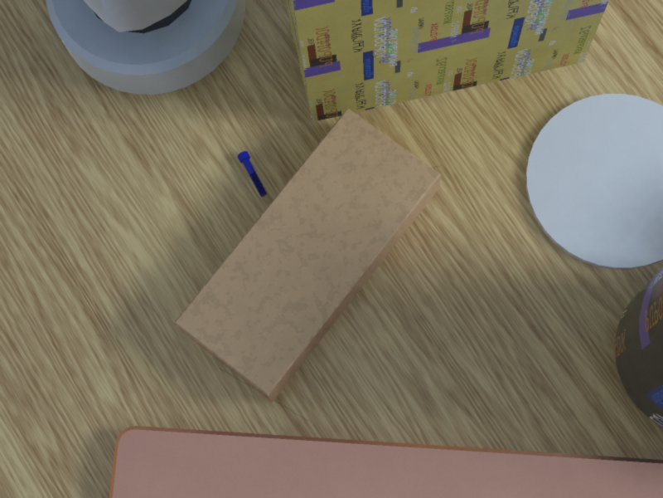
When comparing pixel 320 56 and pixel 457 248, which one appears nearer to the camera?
pixel 320 56

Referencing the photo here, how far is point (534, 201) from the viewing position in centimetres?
62.5

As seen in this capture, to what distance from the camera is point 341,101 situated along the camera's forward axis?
0.625 m

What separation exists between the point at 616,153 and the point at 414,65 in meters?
0.119

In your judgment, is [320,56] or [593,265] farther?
[593,265]

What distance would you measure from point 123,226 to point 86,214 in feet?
0.070

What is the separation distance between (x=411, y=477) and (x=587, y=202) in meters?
0.169

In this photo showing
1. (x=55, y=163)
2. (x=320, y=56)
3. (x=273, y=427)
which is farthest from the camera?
(x=55, y=163)

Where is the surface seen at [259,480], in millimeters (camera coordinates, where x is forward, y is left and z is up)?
(587, 35, -113)

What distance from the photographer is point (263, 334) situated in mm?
591

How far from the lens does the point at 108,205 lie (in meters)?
0.638

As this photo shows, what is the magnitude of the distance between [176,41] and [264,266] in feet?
0.417

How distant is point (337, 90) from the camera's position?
61.0cm

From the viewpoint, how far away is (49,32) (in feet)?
2.180

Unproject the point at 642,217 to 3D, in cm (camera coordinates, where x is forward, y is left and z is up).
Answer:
(62.0, -16.1, 1.6)

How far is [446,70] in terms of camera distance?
615 millimetres

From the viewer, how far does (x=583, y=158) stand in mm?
629
